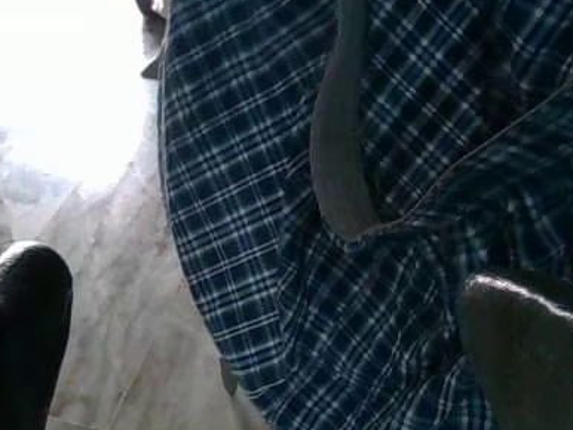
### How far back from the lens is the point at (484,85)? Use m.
Approximately 0.239 m

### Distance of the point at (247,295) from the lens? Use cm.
Approximately 28.2 cm

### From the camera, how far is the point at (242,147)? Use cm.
Approximately 28.2 cm

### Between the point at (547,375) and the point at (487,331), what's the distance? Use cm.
Approximately 1.6 cm

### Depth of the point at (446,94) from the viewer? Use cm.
Approximately 24.4 cm

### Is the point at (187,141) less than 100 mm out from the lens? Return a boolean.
False

